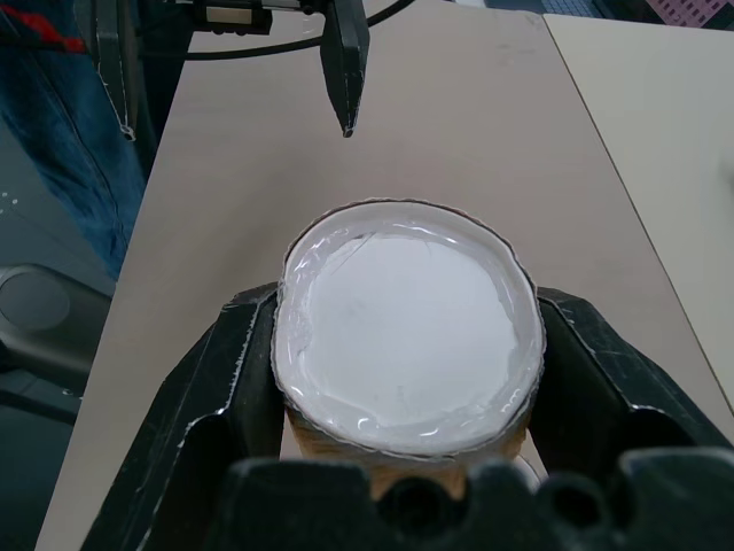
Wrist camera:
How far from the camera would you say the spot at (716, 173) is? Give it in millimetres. 424 millimetres
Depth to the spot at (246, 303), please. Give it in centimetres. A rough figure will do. 8 centimetres
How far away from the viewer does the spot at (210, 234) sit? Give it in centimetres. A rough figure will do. 31 centimetres
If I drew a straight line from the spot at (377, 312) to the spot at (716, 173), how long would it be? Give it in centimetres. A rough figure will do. 49 centimetres
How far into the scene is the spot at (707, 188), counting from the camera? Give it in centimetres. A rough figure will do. 41 centimetres
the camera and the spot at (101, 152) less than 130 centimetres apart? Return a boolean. True
